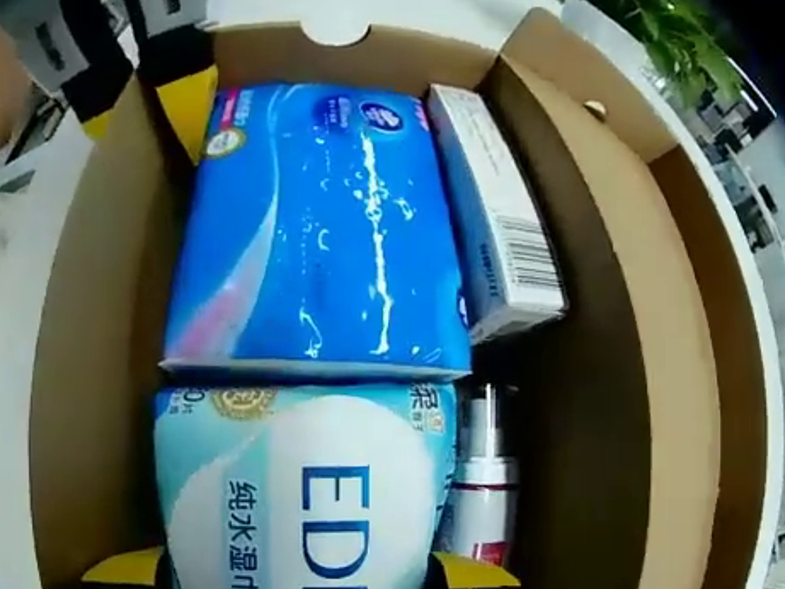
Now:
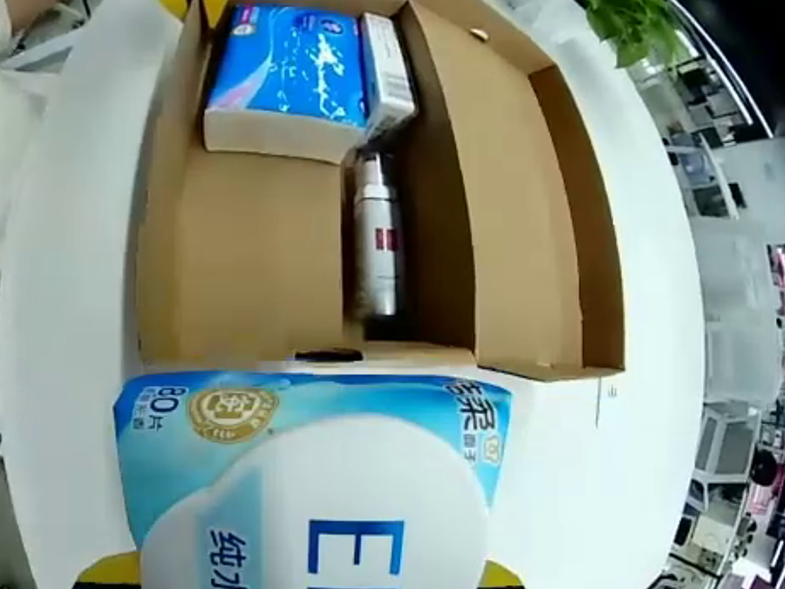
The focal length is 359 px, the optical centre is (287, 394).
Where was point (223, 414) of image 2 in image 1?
moved
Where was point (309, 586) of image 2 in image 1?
moved
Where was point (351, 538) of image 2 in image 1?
moved
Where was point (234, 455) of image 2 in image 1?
moved
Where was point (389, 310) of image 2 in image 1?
out of view
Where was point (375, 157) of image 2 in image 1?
[484, 398]
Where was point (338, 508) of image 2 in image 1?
moved
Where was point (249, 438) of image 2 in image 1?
moved
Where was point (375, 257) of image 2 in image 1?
hidden
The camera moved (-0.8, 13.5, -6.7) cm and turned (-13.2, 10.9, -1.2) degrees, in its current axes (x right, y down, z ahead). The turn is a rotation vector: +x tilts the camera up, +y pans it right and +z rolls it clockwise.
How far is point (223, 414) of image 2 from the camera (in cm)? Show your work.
Same point in image 1: it moved, so can't triangulate
Depth by eye ≈ 7.5 cm
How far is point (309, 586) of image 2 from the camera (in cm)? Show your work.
Same point in image 1: it moved, so can't triangulate
Depth by eye ≈ 6.1 cm
